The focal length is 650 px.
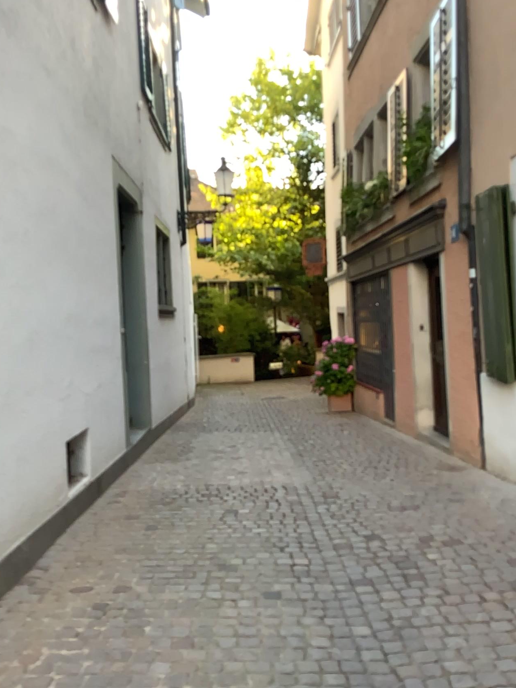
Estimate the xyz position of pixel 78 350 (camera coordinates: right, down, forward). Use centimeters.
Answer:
(-134, 5, 483)

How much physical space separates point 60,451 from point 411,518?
240cm

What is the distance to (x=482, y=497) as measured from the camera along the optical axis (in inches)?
191

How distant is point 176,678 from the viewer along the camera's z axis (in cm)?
240

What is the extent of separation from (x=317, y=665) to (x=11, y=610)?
57.6 inches

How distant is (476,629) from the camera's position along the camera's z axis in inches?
109

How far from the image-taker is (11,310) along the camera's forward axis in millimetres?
3503

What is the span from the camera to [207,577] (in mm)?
3424

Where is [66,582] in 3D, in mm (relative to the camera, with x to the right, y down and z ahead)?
(-988, 1230, 3370)

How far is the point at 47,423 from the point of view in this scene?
4073mm

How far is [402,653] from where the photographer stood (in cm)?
263

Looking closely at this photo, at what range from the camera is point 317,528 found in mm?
4256

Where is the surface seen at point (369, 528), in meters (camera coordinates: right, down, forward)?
(0.72, 1.19, 4.25)

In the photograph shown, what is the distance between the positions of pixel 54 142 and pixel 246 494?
296 centimetres

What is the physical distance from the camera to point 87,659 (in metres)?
2.57

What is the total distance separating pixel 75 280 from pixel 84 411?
100 centimetres
